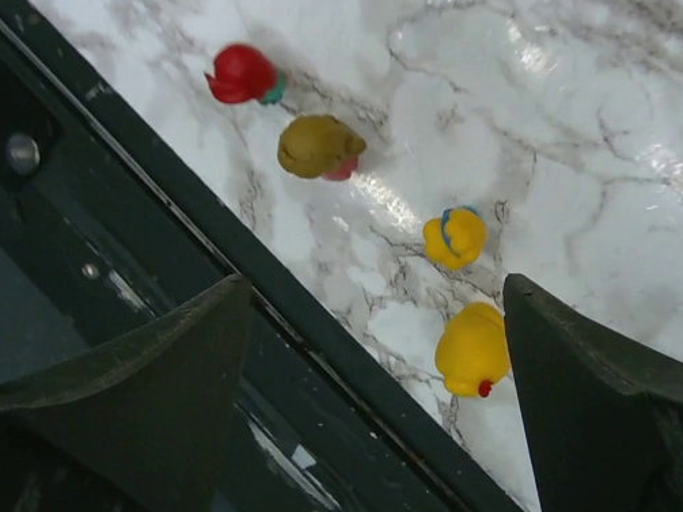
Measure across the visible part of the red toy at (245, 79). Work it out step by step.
Real size ≈ 3.1 cm
Edge pixels: (245, 45), (245, 101)
Size in pixels = 101 - 45 = 56 px
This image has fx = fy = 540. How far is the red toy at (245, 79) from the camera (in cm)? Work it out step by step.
Distance = focal length * real size / size in pixels = 540 * 3.1 / 56 = 29.9 cm
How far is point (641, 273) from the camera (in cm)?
29.1
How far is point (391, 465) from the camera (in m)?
0.34
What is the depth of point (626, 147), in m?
0.29
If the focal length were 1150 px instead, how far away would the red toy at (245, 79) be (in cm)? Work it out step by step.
Distance = focal length * real size / size in pixels = 1150 * 3.1 / 56 = 63.7 cm
